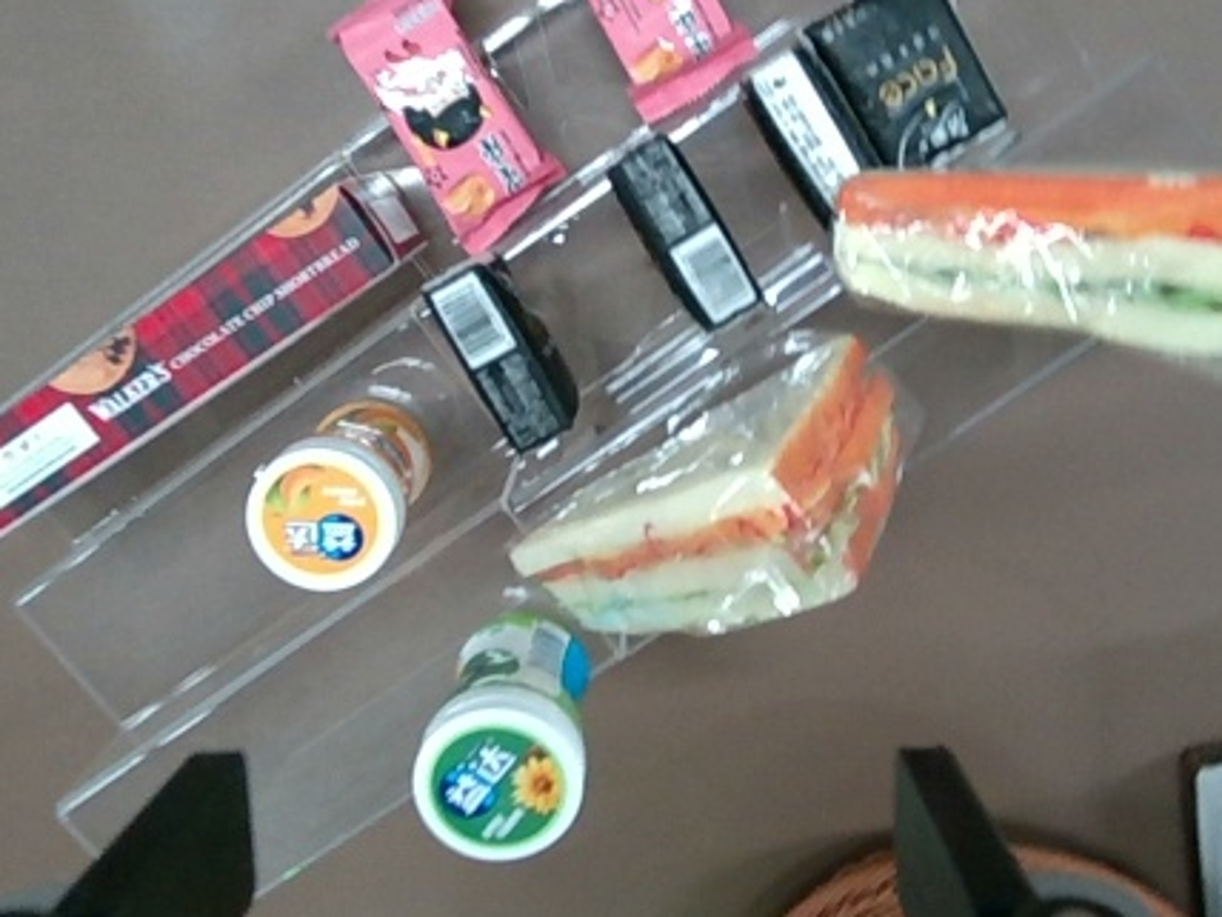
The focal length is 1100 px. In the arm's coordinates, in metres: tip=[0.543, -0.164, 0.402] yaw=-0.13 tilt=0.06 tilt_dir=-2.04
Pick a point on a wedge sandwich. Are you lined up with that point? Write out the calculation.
Wedge sandwich: pixel (712, 492)
Where the gripper would land: (651, 342)
Gap right in the image ≈ 0.023 m
Gap up in the image ≈ -0.011 m
Image right, in the arm's axes = (cos(yaw), sin(yaw)) = (cos(-0.13), sin(-0.13)) = (0.992, -0.130)
Image up, in the arm's axes = (-sin(yaw), cos(yaw)) = (0.130, 0.992)
Move = gap right * image right + gap up * image up = 0.023 * (0.992, -0.130) + (-0.011) * (0.130, 0.992) = (0.021, -0.014) m
Target = tip + move = (0.543, -0.164) + (0.021, -0.014) = (0.564, -0.178) m
Length of the move = sqrt(0.021^2 + (-0.014)^2) = 0.025 m
Lined up (within 0.02 m)? 0.025 >= 0.02, so no
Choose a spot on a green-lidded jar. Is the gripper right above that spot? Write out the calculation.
Green-lidded jar: pixel (501, 758)
Where the gripper would land: (651, 342)
Gap right in the image ≈ -0.045 m
Gap up in the image ≈ -0.102 m
Image right, in the arm's axes = (cos(yaw), sin(yaw)) = (cos(-0.13), sin(-0.13)) = (0.992, -0.130)
Image up, in the arm's axes = (-sin(yaw), cos(yaw)) = (0.130, 0.992)
Move = gap right * image right + gap up * image up = -0.045 * (0.992, -0.130) + (-0.102) * (0.130, 0.992) = (-0.058, -0.095) m
Target = tip + move = (0.543, -0.164) + (-0.058, -0.095) = (0.485, -0.259) m
Length of the move = sqrt((-0.058)^2 + (-0.095)^2) = 0.111 m
Lined up (within 0.02 m)? 0.111 >= 0.02, so no
